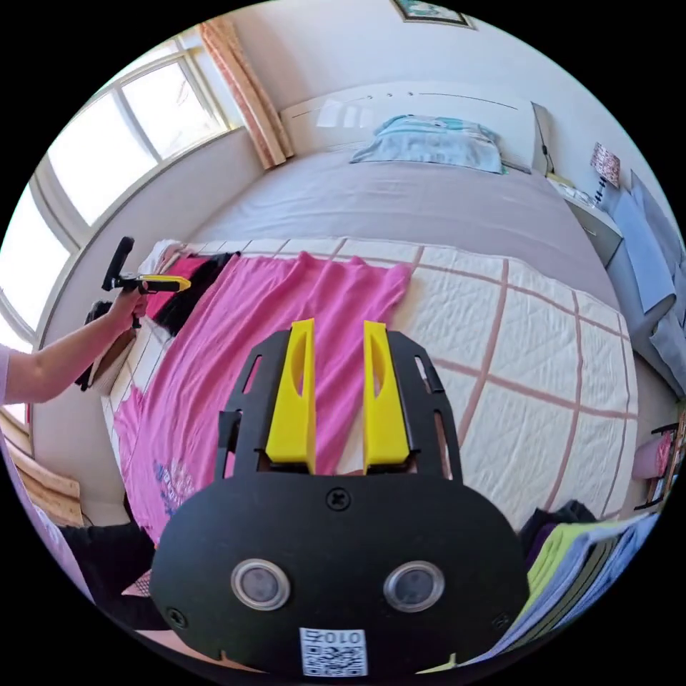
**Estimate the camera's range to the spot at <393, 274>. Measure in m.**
Depth: 0.29 m.

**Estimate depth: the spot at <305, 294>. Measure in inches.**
Around 13 in.

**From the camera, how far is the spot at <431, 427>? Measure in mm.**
About 66 mm.

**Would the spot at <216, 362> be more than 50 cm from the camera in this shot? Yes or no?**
no

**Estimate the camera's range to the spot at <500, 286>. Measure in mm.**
Roughly 238 mm.

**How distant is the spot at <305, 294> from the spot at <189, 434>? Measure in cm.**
Roughly 32 cm.

